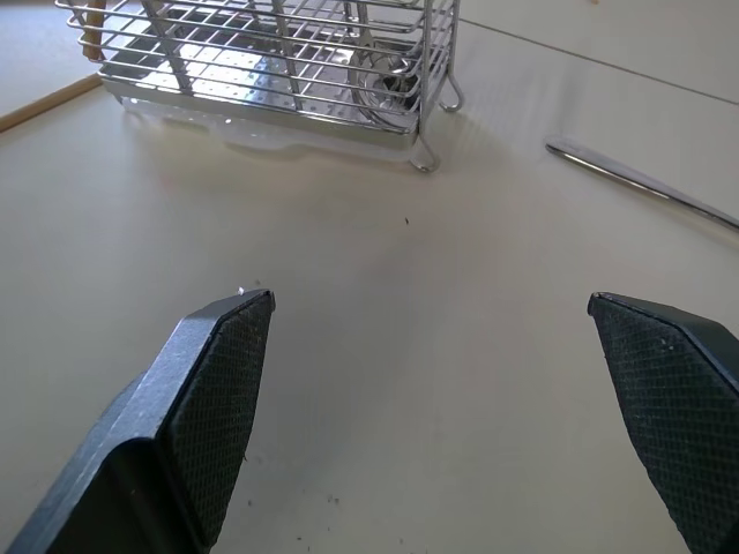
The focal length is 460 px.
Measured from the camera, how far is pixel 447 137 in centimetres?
27.7

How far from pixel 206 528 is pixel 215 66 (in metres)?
0.27

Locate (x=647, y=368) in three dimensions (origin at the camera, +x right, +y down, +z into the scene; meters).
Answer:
(0.052, 0.017, 0.081)

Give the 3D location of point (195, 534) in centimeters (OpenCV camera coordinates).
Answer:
(-2.4, 3.7, 6.4)

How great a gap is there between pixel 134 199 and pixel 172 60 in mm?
82

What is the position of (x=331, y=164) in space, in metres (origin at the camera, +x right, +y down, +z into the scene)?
(-0.018, -0.066, 0.266)

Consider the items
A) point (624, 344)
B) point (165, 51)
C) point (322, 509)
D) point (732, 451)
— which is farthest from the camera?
point (165, 51)

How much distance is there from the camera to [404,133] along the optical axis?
24.3cm

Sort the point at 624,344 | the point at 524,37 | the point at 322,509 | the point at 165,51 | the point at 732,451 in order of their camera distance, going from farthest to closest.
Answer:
the point at 524,37
the point at 165,51
the point at 322,509
the point at 624,344
the point at 732,451

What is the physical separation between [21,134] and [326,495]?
313 mm

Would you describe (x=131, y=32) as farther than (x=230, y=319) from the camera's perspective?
Yes

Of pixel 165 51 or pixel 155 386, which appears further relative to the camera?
pixel 165 51

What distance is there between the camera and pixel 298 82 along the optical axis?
0.26 metres

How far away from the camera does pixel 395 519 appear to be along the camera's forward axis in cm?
15.1

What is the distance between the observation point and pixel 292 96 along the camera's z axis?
0.812 ft

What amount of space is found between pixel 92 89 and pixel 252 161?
0.514 feet

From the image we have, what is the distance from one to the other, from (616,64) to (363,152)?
0.20 m

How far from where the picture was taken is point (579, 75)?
310 mm

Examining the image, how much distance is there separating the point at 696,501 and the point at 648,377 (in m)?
0.02

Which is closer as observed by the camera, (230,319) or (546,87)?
(230,319)

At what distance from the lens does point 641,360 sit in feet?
0.27

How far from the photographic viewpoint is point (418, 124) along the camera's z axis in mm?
250

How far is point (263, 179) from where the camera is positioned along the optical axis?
0.861ft
